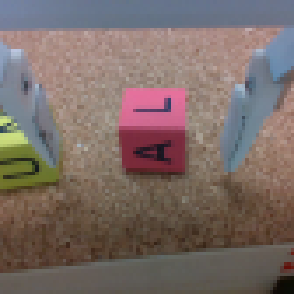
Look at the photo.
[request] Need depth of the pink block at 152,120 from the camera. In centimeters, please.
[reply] ~19.3 centimeters
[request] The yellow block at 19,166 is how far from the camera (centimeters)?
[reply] ~19.9 centimeters
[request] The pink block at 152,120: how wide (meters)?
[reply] ~0.033 meters
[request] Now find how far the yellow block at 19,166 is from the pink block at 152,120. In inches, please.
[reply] ~3.0 inches
